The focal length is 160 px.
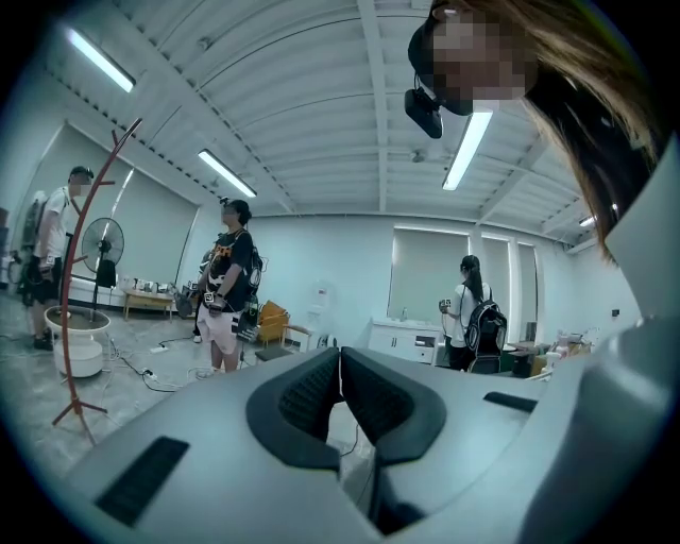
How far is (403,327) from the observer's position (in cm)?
271.9

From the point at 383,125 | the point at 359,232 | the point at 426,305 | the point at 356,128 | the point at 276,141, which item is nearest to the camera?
the point at 383,125

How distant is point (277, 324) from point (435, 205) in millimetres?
4642

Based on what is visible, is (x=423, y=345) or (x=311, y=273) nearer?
(x=423, y=345)

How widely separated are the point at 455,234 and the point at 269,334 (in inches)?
198.26

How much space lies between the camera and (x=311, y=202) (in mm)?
4095

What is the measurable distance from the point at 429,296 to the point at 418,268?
726 millimetres

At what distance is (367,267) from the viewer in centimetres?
375.9

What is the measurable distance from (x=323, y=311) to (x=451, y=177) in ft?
11.14

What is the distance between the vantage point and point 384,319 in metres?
3.25

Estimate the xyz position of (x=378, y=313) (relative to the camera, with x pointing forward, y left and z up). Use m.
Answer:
(3.529, -0.864, -1.013)

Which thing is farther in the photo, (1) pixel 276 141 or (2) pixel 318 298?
(2) pixel 318 298

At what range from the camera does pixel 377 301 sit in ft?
11.75

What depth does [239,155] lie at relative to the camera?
2292 mm

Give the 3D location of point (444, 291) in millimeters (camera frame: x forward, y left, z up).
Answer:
(3364, -2431, -519)

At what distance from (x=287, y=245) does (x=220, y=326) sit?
3.26m

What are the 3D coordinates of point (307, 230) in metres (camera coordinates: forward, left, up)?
(4.264, 0.907, 1.083)

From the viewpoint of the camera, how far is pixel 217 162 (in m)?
2.06

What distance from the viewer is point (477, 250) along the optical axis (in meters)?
3.25

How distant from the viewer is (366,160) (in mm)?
2495

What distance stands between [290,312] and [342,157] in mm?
3675

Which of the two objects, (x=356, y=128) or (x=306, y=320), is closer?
(x=356, y=128)

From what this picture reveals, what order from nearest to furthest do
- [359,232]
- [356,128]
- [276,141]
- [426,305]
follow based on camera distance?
1. [356,128]
2. [276,141]
3. [426,305]
4. [359,232]
